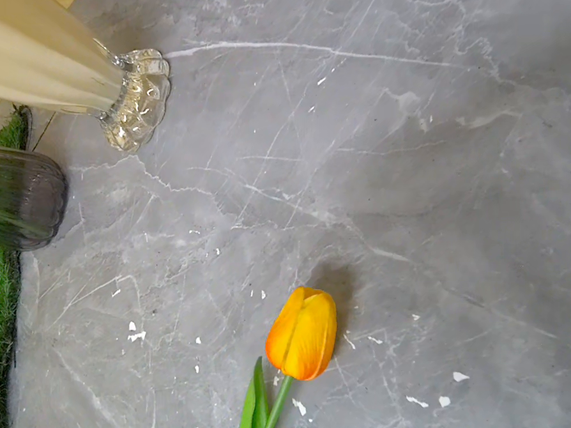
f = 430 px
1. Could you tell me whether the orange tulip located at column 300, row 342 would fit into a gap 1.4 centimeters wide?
No
